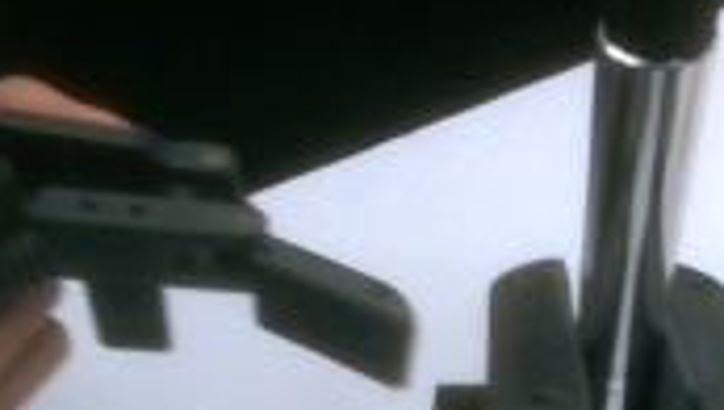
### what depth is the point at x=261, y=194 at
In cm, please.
50.9

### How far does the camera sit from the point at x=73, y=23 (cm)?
77.9

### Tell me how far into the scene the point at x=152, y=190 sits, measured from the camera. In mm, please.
223

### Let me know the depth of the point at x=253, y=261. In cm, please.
20.4

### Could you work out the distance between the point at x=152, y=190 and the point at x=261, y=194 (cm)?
28.6

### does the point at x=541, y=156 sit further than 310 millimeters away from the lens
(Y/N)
Y

